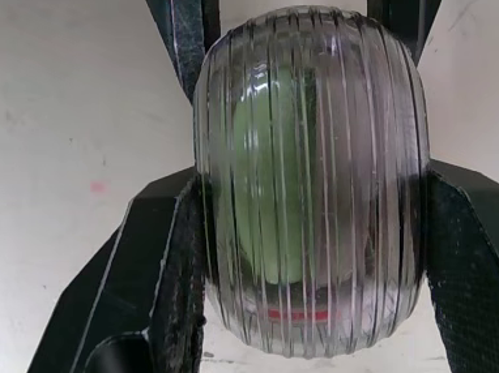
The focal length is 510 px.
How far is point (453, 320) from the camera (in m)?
0.079
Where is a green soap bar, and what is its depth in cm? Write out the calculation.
Position in the image: (271, 176)
Edge pixels: (268, 84), (271, 282)
Span in the image = sqrt((271 - 268)^2 + (282 - 84)^2) = 198 px
Physical span ≈ 3.4 cm
Distance from the camera = focal length * physical span / span in the image = 510 * 3.4 / 198 = 8.8 cm
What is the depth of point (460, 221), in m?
0.076
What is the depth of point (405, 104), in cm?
9.0
